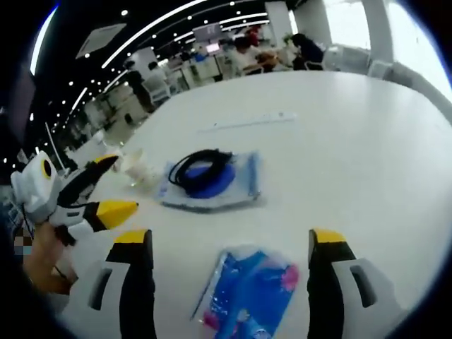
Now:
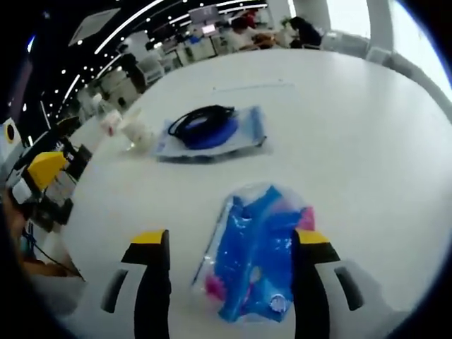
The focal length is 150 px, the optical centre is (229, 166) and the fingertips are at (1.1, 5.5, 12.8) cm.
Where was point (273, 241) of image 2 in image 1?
[262, 289]
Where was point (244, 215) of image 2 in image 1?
[237, 267]
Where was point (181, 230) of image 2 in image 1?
[180, 277]
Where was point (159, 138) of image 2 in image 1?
[161, 181]
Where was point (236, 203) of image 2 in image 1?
[230, 256]
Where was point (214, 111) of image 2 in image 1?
[213, 156]
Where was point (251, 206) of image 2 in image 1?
[243, 261]
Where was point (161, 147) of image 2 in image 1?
[162, 192]
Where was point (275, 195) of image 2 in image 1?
[263, 257]
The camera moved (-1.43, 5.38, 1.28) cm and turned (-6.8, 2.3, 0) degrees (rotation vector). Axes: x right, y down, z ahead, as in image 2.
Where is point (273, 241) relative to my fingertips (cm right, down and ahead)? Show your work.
In image 1: (262, 289)
Lens distortion: too large to triangulate
Depth by eye ≈ 12.8 cm
Right of the camera ≈ 4.3 cm
Down from the camera ≈ 7.3 cm
From the fingertips = (right, down, depth) − fingertips = (4.3, 7.3, 12.8) − (1.1, 5.5, 12.8) = (3.2, 1.8, 0.0) cm
Between the fingers? maybe
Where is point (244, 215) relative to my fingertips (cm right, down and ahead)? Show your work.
In image 1: (237, 267)
Lens distortion: too large to triangulate
Depth by eye ≈ 15.2 cm
Right of the camera ≈ 1.6 cm
Down from the camera ≈ 5.1 cm
From the fingertips = (right, down, depth) − fingertips = (1.6, 5.1, 15.2) − (1.1, 5.5, 12.8) = (0.5, -0.4, 2.4) cm
Between the fingers? no
